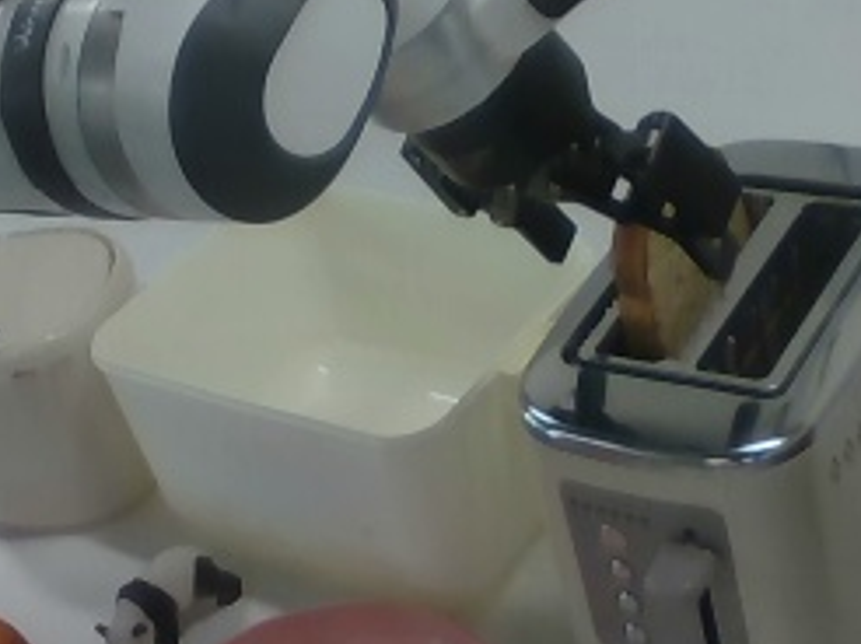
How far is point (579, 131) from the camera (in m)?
0.872
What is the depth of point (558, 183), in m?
0.897
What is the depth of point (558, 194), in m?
0.903
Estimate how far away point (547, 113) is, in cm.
85.8
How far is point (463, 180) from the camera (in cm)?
88.3
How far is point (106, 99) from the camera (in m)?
0.728
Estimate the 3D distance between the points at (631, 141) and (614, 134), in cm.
1.2
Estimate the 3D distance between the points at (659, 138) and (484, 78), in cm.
8.6
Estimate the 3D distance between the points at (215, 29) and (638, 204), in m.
0.255
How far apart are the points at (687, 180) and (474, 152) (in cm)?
9.0
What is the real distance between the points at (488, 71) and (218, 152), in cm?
14.6
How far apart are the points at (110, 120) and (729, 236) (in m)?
0.313
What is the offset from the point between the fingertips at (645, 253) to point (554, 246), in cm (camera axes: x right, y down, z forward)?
-4.1, -0.3, 2.0
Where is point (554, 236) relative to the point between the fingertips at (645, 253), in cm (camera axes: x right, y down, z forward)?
-4.1, -0.8, 2.0
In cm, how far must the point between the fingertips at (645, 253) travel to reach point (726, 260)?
5.6
